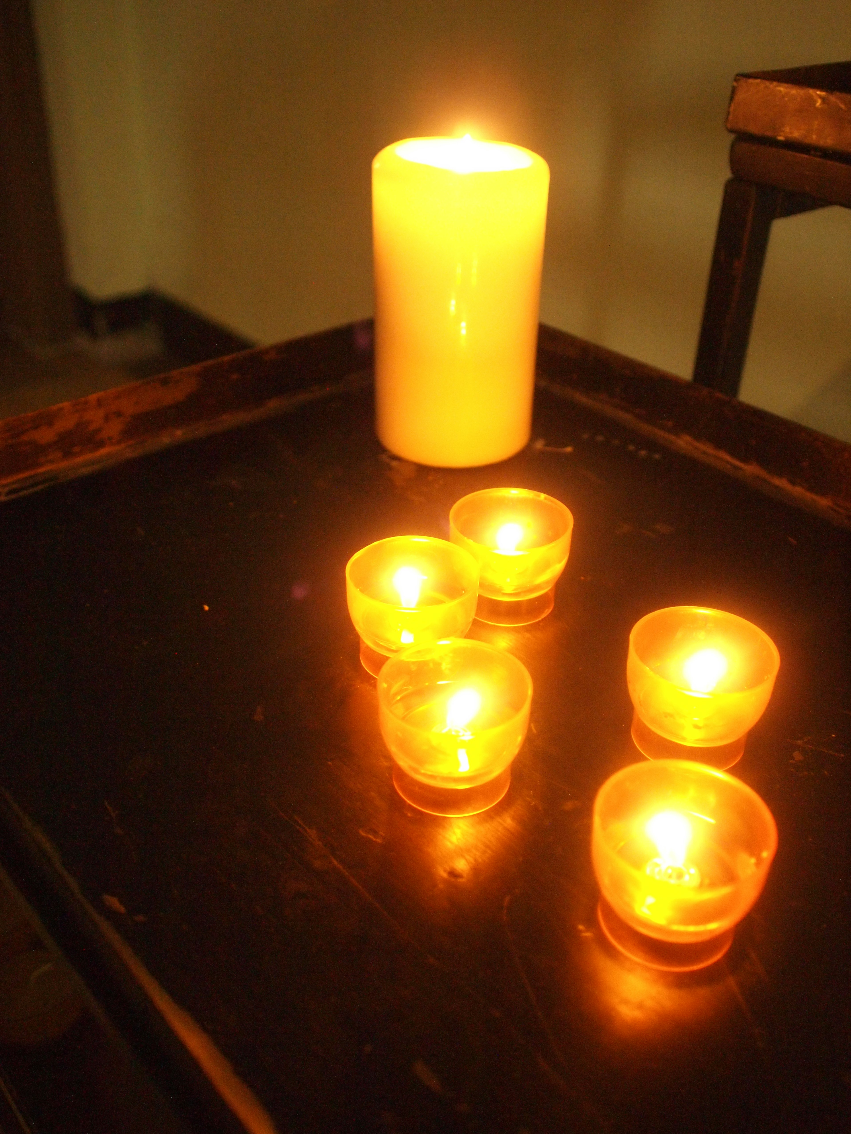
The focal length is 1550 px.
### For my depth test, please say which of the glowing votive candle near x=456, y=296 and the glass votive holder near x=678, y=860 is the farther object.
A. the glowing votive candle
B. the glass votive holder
A

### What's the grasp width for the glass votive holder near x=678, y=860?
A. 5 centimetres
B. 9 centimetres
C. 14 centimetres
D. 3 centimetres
A

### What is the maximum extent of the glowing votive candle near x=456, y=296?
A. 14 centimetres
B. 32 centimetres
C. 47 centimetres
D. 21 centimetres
A

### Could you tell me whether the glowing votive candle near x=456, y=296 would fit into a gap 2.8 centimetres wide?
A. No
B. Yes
A

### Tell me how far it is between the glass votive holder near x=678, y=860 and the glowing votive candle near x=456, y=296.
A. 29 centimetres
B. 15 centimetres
A

